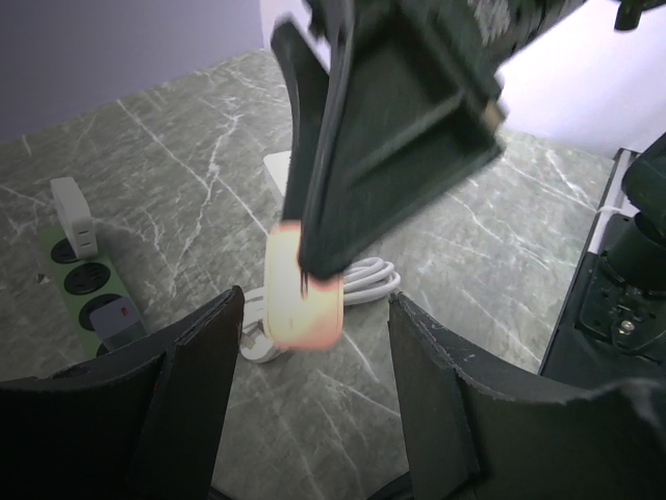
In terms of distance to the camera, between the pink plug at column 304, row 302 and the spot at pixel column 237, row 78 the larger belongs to the spot at pixel column 237, row 78.
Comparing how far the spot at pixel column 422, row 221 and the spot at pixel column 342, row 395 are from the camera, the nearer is the spot at pixel column 342, row 395.
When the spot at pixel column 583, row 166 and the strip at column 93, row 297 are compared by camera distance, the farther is the spot at pixel column 583, row 166.
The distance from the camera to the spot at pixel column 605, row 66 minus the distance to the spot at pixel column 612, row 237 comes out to 103 mm.
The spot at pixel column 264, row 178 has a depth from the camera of 517 mm.
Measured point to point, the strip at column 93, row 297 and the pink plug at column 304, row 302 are 277 mm apart.
